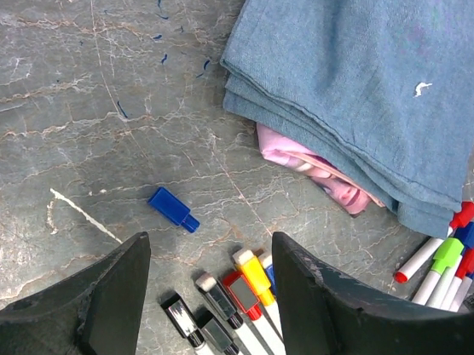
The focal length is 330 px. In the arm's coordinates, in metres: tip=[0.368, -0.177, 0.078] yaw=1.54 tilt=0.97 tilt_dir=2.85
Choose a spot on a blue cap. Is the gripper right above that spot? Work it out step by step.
Blue cap: pixel (163, 201)
Where the gripper would land: (174, 232)
Offset right in the picture ≈ -0.010 m
Offset up in the picture ≈ 0.019 m
Picture right, in the arm's axes = (cos(yaw), sin(yaw)) = (cos(1.54), sin(1.54)) = (0.031, 1.000)
Picture up, in the arm's axes = (-sin(yaw), cos(yaw)) = (-1.000, 0.031)
Move = offset right × picture right + offset up × picture up = -0.010 × (0.031, 1.000) + 0.019 × (-1.000, 0.031) = (-0.019, -0.009) m
Goal = tip + move = (0.368, -0.177) + (-0.019, -0.009) = (0.349, -0.186) m
Distance to move = √((-0.019)² + (-0.009)²) = 0.021 m
Lined up (within 0.02 m)? 0.021 ≥ 0.02, so no
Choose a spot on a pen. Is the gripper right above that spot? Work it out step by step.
Pen: pixel (174, 307)
Where the gripper would land: (174, 232)
Offset right in the picture ≈ -0.003 m
Offset up in the picture ≈ -0.044 m
Picture right, in the arm's axes = (cos(yaw), sin(yaw)) = (cos(1.54), sin(1.54)) = (0.031, 1.000)
Picture up, in the arm's axes = (-sin(yaw), cos(yaw)) = (-1.000, 0.031)
Move = offset right × picture right + offset up × picture up = -0.003 × (0.031, 1.000) + (-0.044) × (-1.000, 0.031) = (0.044, -0.004) m
Goal = tip + move = (0.368, -0.177) + (0.044, -0.004) = (0.412, -0.181) m
Distance to move = √(0.044² + (-0.004)²) = 0.044 m
Lined up (within 0.02 m)? 0.044 ≥ 0.02, so no
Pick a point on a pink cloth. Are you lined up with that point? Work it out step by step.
Pink cloth: pixel (279, 150)
Where the gripper would land: (174, 232)
Offset right in the picture ≈ 0.063 m
Offset up in the picture ≈ 0.052 m
Picture right, in the arm's axes = (cos(yaw), sin(yaw)) = (cos(1.54), sin(1.54)) = (0.031, 1.000)
Picture up, in the arm's axes = (-sin(yaw), cos(yaw)) = (-1.000, 0.031)
Move = offset right × picture right + offset up × picture up = 0.063 × (0.031, 1.000) + 0.052 × (-1.000, 0.031) = (-0.050, 0.065) m
Goal = tip + move = (0.368, -0.177) + (-0.050, 0.065) = (0.318, -0.112) m
Distance to move = √((-0.050)² + 0.065²) = 0.082 m
Lined up (within 0.02 m)? 0.082 ≥ 0.02, so no
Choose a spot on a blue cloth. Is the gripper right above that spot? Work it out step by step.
Blue cloth: pixel (327, 67)
Where the gripper would land: (174, 232)
Offset right in the picture ≈ 0.088 m
Offset up in the picture ≈ 0.102 m
Picture right, in the arm's axes = (cos(yaw), sin(yaw)) = (cos(1.54), sin(1.54)) = (0.031, 1.000)
Picture up, in the arm's axes = (-sin(yaw), cos(yaw)) = (-1.000, 0.031)
Move = offset right × picture right + offset up × picture up = 0.088 × (0.031, 1.000) + 0.102 × (-1.000, 0.031) = (-0.099, 0.091) m
Goal = tip + move = (0.368, -0.177) + (-0.099, 0.091) = (0.269, -0.086) m
Distance to move = √((-0.099)² + 0.091²) = 0.134 m
Lined up (within 0.02 m)? 0.134 ≥ 0.02, so no
